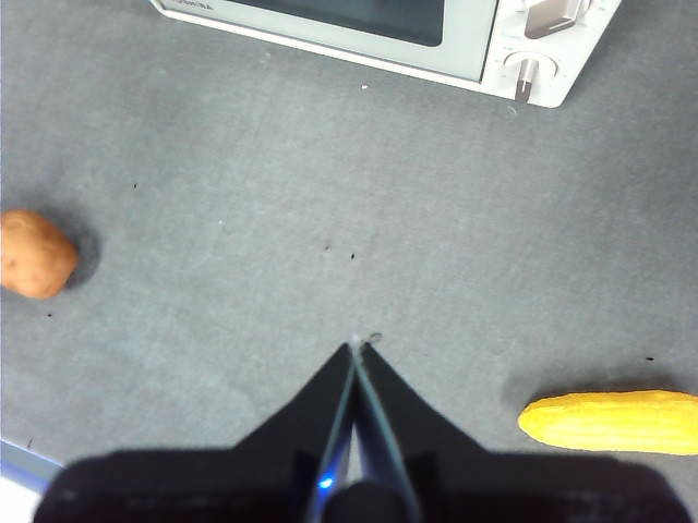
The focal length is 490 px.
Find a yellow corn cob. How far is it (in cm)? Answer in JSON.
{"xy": [611, 423], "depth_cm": 34.9}
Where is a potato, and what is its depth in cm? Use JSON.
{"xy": [36, 253], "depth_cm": 41.1}
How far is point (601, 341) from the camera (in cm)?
39.5
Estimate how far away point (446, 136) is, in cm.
43.5
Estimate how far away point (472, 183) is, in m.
0.426
